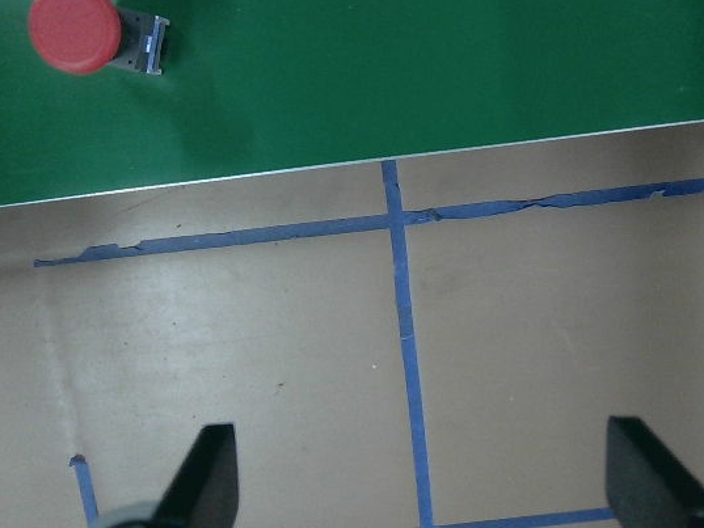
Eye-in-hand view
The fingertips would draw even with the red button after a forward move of 5 inches.
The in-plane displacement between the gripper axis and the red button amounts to 6 inches to the left and 5 inches up.
